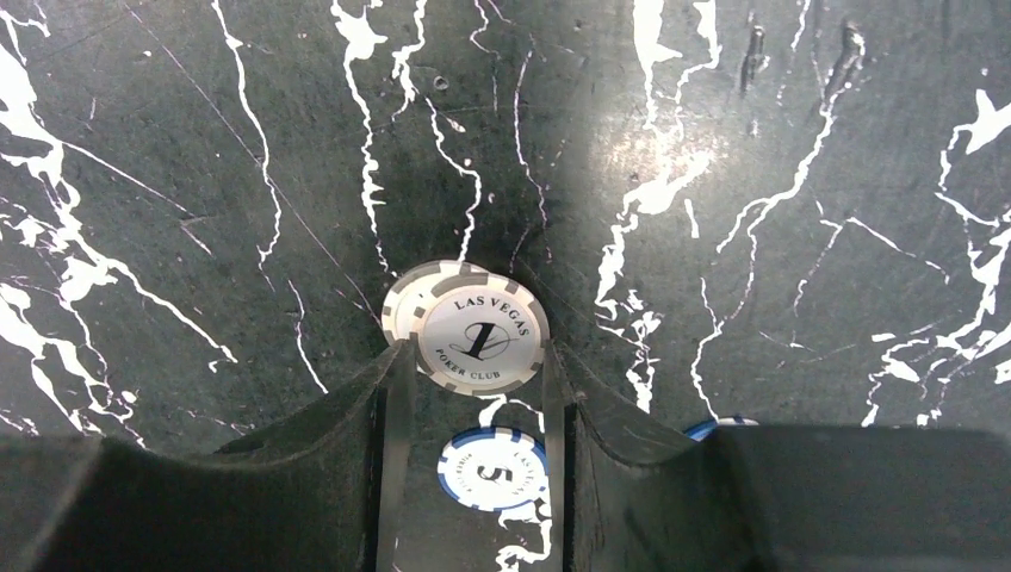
How wide is the white poker chip located at (478, 333) where the fingers would close on it? No need to be exact. roughly 39 mm
